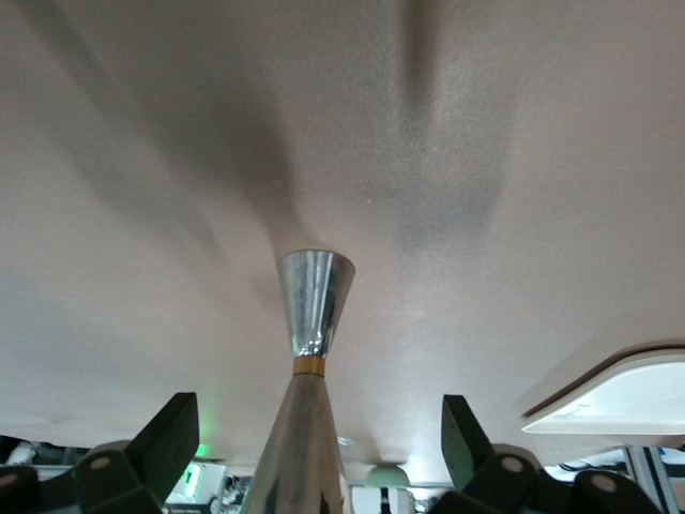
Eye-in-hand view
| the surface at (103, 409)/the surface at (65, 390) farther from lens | The surface at (103, 409) |
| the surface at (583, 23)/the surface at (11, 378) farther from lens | The surface at (11, 378) |
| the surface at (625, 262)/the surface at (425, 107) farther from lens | The surface at (625, 262) |
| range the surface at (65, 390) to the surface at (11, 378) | 5.5 cm |
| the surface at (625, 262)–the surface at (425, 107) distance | 14.5 cm |
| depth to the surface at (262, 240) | 19.4 cm |
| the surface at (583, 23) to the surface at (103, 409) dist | 63.9 cm |
